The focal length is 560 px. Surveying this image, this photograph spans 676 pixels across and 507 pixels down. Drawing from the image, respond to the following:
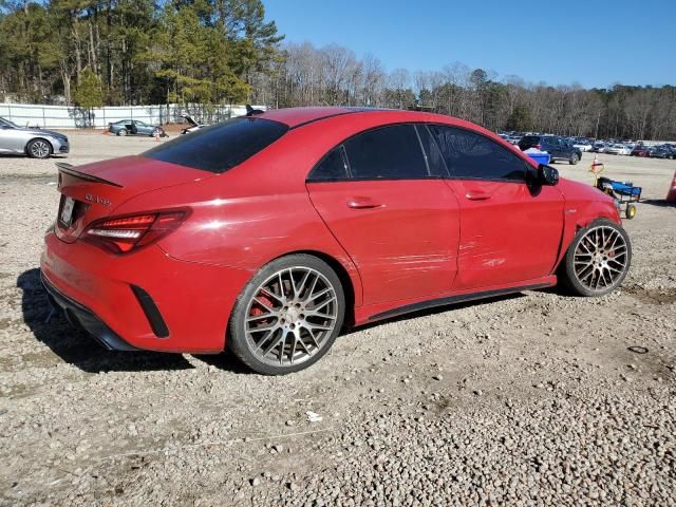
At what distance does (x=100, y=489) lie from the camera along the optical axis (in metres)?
2.30

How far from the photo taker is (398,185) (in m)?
3.73

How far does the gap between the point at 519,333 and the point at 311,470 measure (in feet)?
7.57

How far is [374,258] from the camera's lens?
3.59 meters

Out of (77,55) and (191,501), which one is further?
(77,55)

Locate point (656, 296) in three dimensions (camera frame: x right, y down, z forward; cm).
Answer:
(299, 40, 524)

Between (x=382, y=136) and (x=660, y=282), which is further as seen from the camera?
(x=660, y=282)

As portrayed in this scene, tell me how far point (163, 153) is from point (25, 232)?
3849mm

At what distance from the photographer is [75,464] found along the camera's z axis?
8.05 ft

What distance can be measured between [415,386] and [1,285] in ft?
11.8

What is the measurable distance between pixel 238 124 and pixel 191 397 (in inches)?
77.0

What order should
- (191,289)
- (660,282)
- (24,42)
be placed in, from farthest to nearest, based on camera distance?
(24,42) > (660,282) > (191,289)

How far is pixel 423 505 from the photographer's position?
7.54 feet

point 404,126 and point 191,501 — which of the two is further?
point 404,126

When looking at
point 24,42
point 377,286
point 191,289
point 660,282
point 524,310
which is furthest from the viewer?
point 24,42

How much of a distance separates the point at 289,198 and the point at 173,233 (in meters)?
0.71

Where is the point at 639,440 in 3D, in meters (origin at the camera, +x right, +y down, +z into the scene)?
(1.53, 0.95, 2.84)

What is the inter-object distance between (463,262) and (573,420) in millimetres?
1386

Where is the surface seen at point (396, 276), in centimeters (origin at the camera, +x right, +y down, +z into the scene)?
(39, 15, 373)

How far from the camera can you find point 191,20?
58.1 meters

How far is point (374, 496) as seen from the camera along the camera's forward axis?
2.33 m

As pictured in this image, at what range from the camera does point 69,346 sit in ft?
11.8

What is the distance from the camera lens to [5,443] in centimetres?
258
